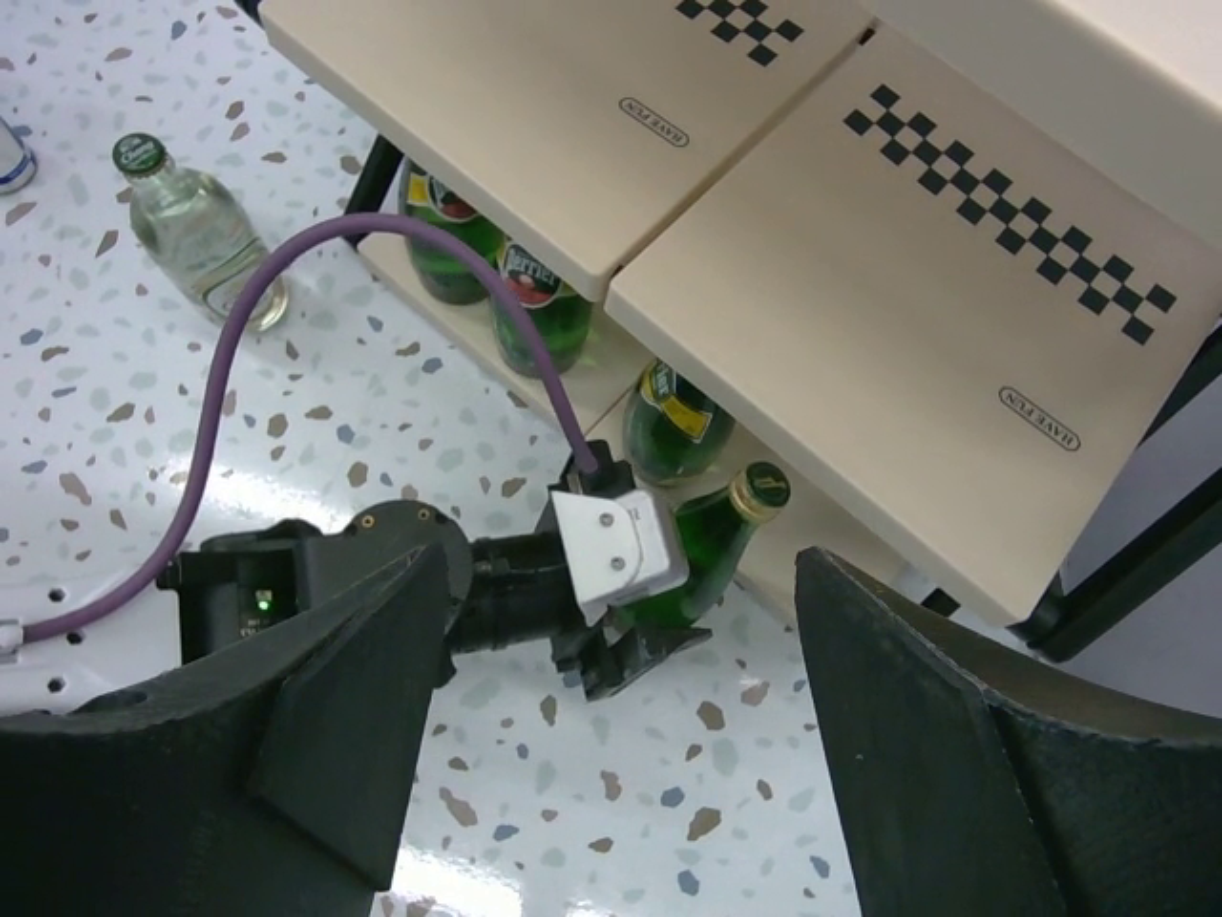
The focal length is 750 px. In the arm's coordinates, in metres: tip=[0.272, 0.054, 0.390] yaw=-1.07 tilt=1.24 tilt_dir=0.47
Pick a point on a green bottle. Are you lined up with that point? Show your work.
Green bottle: pixel (676, 430)
Where the gripper would land if it went straight down: (593, 653)
Offset right in the picture ≈ 0.049 m
Offset up in the picture ≈ 0.138 m
Picture right, in the arm's axes = (cos(yaw), sin(yaw)) = (cos(-1.07), sin(-1.07)) = (0.480, -0.877)
Picture up, in the arm's axes = (-sin(yaw), cos(yaw)) = (0.877, 0.480)
Move = offset right × picture right + offset up × picture up = 0.049 × (0.480, -0.877) + 0.138 × (0.877, 0.480) = (0.145, 0.023) m
Goal = tip + move = (0.272, 0.054) + (0.145, 0.023) = (0.417, 0.077) m
Length of the move = √(0.145² + 0.023²) = 0.147 m
Lined up (within 0.02 m)? 0.147 ≥ 0.02, so no
